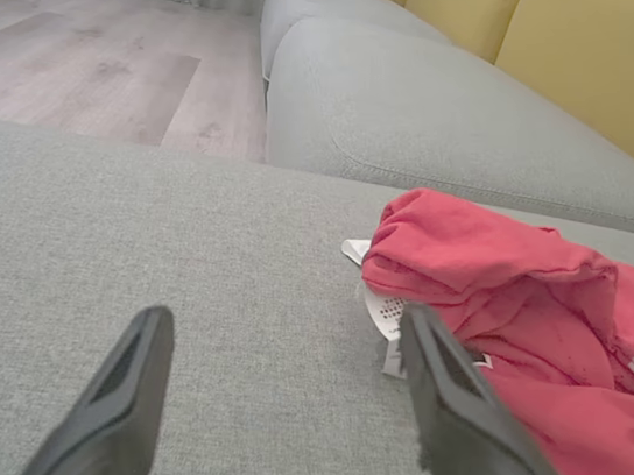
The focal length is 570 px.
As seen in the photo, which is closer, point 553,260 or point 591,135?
point 553,260

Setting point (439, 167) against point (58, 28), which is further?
point (58, 28)

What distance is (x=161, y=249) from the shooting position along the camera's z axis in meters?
0.308

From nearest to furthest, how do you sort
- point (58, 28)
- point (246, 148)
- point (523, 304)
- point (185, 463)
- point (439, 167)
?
point (185, 463)
point (523, 304)
point (439, 167)
point (246, 148)
point (58, 28)

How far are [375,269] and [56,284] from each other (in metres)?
0.151

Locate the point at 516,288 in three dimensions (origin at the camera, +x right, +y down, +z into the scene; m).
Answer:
(0.090, 0.023, 0.261)

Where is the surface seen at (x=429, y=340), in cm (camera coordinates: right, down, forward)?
(1.9, 1.7, 9.6)

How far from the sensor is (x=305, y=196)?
1.388 ft

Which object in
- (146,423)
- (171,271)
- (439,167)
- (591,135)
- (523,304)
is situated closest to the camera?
(146,423)

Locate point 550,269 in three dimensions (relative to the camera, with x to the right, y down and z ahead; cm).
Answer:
(9.4, 1.3, 23.5)

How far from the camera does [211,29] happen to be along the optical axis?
293.2 cm

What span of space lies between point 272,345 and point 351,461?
0.067m

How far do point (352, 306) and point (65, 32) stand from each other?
7.733ft

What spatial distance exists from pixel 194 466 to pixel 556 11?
149.7cm

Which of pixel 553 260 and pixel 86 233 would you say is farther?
pixel 86 233

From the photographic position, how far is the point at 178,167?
0.428 m

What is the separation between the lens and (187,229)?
0.333 meters

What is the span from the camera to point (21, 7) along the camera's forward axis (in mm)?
2467

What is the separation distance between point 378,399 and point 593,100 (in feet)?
3.705

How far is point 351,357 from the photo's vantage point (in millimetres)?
265

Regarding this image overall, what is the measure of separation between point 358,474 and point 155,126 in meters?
1.478

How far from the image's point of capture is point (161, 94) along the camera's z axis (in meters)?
1.812

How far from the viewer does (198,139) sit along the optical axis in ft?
5.103
